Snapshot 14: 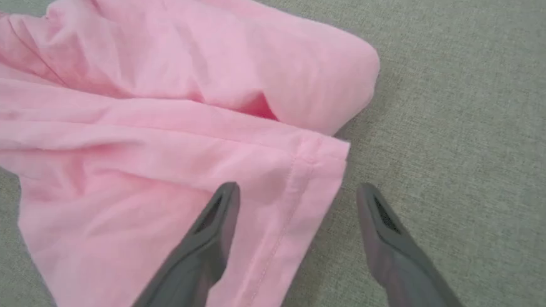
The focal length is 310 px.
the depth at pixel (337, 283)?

roughly 14.3 centimeters

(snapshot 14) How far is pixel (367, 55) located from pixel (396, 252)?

roughly 12.2 centimeters

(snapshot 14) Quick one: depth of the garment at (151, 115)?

roughly 15.5 centimeters

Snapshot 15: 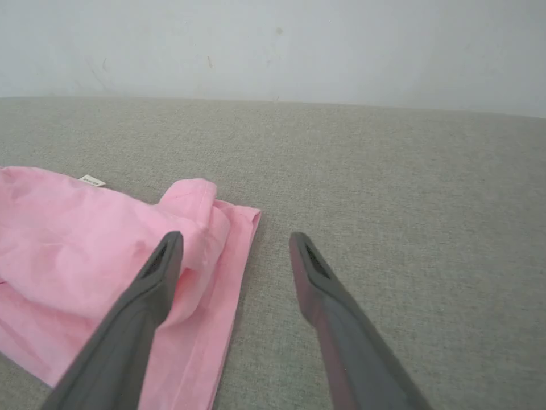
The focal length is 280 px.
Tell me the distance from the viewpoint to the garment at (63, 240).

roughly 16.8 centimeters

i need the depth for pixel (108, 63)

roughly 53.7 centimeters

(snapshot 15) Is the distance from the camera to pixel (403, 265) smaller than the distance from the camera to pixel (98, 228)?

no

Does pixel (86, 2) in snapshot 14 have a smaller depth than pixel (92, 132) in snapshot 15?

yes

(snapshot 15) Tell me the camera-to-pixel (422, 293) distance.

roughly 18.3 centimeters

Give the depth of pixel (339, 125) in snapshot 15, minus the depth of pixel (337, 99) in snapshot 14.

16.8 centimeters

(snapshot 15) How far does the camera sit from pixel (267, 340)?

roughly 16.3 centimeters

